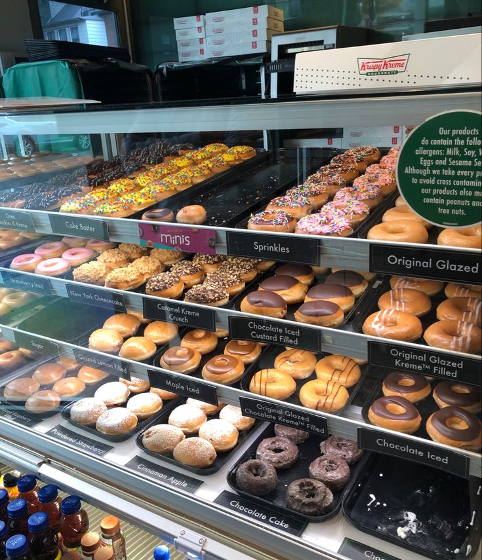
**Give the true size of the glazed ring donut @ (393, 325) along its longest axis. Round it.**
0.1 meters

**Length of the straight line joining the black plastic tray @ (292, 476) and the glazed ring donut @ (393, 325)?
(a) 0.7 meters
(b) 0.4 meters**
b

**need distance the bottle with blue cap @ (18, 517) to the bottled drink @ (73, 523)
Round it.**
0.1 meters

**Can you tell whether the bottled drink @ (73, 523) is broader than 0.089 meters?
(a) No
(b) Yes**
a

